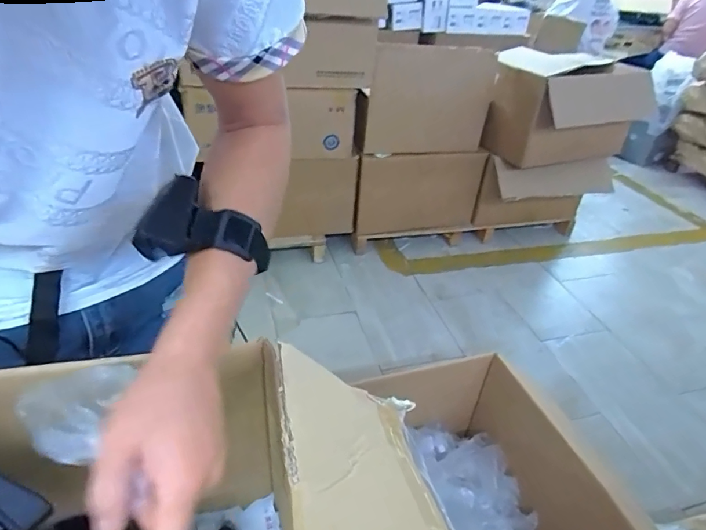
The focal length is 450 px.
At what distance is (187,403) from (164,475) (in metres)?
0.042

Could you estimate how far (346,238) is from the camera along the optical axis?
6.441ft

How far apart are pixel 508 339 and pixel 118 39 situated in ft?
4.954

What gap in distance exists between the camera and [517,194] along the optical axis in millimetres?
1831

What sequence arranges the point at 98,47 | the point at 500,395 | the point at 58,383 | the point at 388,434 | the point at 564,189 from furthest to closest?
the point at 564,189, the point at 500,395, the point at 388,434, the point at 58,383, the point at 98,47

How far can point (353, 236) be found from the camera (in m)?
1.949

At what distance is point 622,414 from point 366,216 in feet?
3.869

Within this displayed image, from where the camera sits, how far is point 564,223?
2.226 m

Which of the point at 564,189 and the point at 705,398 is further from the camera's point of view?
the point at 564,189

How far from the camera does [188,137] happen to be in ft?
1.651

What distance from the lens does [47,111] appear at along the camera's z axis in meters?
0.266

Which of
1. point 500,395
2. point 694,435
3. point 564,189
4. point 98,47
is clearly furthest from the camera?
point 564,189

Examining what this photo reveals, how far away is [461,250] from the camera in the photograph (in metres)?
2.107

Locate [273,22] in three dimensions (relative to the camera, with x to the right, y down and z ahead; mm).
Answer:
(-53, -163, 306)

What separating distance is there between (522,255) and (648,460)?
1115 mm

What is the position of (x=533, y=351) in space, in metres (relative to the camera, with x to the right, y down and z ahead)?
(0.608, 0.290, 1.526)

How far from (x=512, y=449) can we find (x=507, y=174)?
1.206m

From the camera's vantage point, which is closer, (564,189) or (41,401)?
(41,401)

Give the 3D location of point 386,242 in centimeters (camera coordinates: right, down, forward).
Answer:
(15.1, -9.9, 202.1)

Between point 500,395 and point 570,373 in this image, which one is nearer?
point 500,395

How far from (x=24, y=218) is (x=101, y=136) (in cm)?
9.4

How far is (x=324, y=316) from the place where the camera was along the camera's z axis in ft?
5.330

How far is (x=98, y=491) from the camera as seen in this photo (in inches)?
10.46
